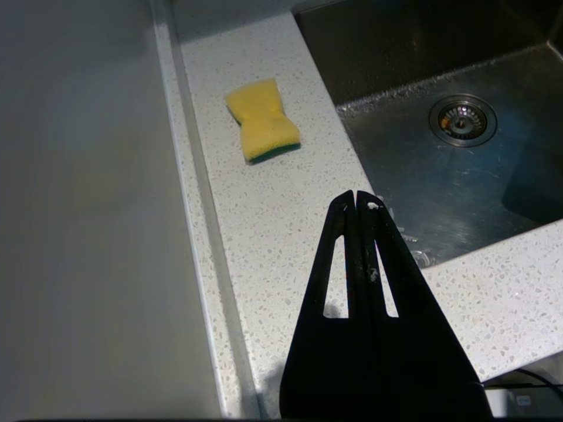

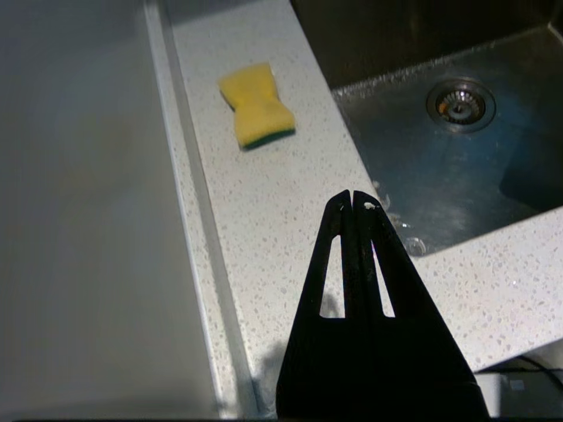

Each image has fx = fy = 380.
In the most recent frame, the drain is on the right.
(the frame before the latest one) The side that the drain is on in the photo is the right.
